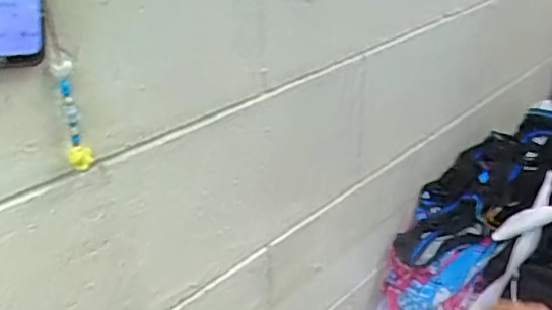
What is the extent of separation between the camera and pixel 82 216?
20.46 inches

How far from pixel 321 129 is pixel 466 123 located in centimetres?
38.3

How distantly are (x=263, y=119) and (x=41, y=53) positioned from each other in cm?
25.9

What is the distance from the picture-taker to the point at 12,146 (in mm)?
447

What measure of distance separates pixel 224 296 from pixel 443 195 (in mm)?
486

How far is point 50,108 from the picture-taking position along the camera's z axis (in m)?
0.46

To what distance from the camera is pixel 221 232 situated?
667mm

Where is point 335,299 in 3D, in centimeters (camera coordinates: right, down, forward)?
(9.6, 23.4, 93.3)

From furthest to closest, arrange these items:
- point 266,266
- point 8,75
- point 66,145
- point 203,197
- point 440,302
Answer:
point 440,302
point 266,266
point 203,197
point 66,145
point 8,75

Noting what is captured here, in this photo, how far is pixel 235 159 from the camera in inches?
24.88

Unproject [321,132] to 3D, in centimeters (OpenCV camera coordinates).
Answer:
(6.6, -3.3, 83.9)

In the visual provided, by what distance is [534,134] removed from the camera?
1.05 meters

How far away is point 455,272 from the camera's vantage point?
94.7 centimetres

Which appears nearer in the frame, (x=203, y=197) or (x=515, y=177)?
(x=203, y=197)

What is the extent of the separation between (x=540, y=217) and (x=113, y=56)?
662 mm

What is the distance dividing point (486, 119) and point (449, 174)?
160 millimetres

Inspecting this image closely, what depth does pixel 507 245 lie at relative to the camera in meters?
0.87

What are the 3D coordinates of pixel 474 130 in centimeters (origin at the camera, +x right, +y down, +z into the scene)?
(37.1, -4.7, 108.0)

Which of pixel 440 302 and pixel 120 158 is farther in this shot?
pixel 440 302

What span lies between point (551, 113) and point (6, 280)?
0.95 m

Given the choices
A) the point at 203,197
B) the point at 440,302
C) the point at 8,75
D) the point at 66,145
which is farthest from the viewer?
the point at 440,302

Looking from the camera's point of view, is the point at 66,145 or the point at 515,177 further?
the point at 515,177

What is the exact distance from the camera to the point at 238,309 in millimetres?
750
